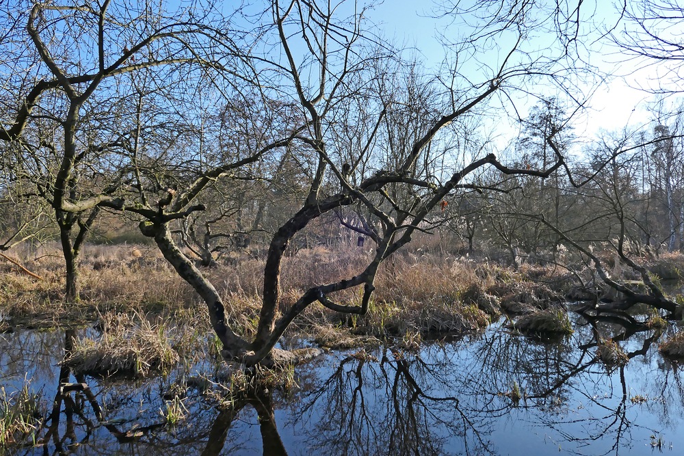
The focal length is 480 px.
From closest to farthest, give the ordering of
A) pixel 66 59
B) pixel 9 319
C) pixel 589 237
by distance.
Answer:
pixel 66 59 → pixel 9 319 → pixel 589 237

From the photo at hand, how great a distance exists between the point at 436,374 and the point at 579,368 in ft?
6.95

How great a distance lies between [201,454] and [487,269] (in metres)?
10.1

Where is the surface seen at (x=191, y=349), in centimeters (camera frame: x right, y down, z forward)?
(-222, 178, 705)

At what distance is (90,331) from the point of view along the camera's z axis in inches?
359

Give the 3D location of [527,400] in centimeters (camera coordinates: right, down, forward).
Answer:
(227, 211, 587)

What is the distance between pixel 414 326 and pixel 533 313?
2.60 meters

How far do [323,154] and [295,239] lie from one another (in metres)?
12.9

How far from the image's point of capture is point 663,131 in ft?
32.8

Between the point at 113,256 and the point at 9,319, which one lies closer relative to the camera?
the point at 9,319

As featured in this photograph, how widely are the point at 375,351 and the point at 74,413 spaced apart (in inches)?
172

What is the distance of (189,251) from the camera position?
1822 cm

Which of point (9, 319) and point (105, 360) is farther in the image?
point (9, 319)

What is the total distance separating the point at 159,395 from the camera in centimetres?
588

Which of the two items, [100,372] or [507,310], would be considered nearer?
[100,372]

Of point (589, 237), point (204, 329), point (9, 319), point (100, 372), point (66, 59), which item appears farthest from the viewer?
point (589, 237)

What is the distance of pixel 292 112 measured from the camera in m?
4.89

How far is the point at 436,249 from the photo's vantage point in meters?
16.9

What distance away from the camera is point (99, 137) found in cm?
563

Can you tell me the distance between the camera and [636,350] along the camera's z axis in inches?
306

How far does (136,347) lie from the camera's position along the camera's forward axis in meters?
6.83

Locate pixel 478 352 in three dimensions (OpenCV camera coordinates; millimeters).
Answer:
(2281, 2080, 8008)

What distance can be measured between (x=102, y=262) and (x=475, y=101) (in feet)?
49.2
